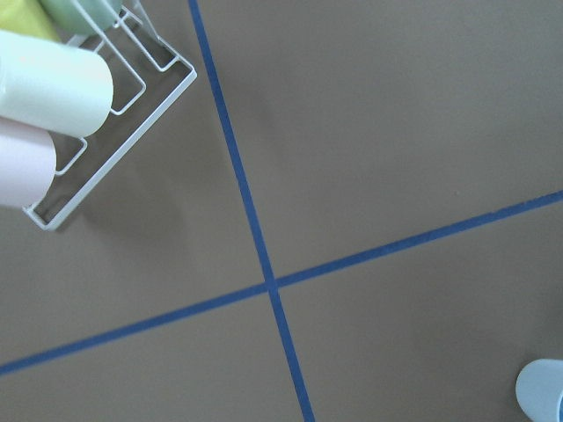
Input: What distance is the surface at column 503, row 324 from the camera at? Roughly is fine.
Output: 395 mm
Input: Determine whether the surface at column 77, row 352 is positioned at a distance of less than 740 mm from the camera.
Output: yes
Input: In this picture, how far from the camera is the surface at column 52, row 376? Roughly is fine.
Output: 403 mm
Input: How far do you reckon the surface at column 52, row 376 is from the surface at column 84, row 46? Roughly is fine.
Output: 348 mm
